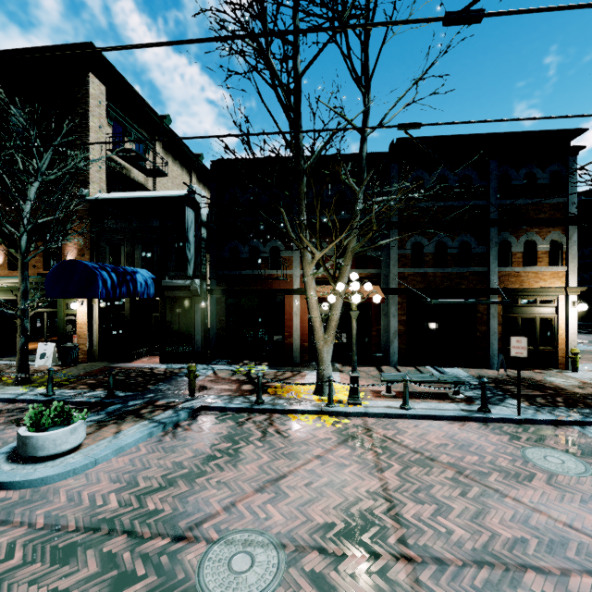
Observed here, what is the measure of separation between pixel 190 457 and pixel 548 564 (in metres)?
5.59

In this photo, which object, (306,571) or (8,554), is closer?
(306,571)

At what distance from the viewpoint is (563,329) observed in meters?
12.2

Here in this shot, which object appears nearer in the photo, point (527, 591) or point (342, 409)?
point (527, 591)

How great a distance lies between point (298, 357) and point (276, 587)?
10.5m

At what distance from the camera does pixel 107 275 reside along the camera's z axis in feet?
32.7

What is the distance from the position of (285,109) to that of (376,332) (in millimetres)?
9487

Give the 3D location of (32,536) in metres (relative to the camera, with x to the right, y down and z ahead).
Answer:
(-3.49, 3.18, 3.92)

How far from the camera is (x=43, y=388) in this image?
9.73 m

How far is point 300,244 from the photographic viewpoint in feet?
28.0

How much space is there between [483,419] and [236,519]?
6.43m

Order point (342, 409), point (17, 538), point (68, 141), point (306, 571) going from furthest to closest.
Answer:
point (68, 141) → point (342, 409) → point (17, 538) → point (306, 571)

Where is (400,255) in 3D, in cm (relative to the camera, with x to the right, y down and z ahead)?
(455, -176, 1293)

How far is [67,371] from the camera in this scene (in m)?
11.9

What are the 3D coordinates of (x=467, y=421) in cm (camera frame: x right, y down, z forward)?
(434, 317, 749)

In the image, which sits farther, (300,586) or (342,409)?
(342,409)

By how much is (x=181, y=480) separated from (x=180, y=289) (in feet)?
30.3

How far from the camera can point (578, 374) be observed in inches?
453

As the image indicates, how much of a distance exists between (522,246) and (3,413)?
18584mm

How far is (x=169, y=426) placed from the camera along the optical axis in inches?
281

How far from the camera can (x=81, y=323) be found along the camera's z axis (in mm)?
13375

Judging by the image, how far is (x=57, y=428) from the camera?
5715mm

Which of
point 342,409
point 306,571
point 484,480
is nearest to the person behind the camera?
point 306,571
